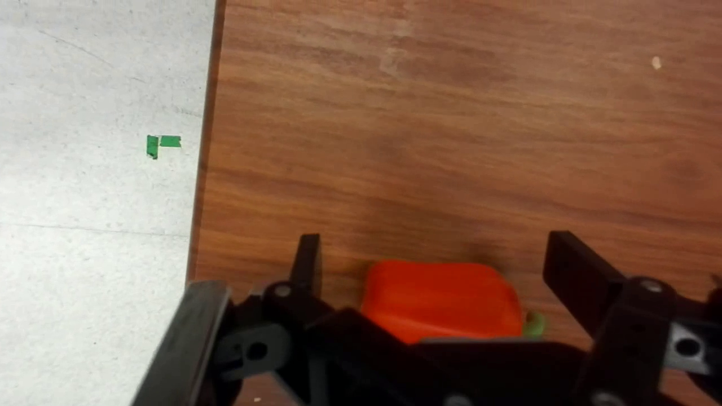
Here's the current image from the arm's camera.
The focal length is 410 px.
how far the spot at (167, 41) from the spot at (45, 350)
Report lengths in centimeters. Straight line: 70.3 cm.
Could you estimate how far the spot at (149, 154) is from the camera, in centimeters? Roughly 86.1 cm.
Could you tell me how far apart the spot at (131, 308) and the spot at (594, 107) really are, in centimeters? Around 95.5 cm, point to point.
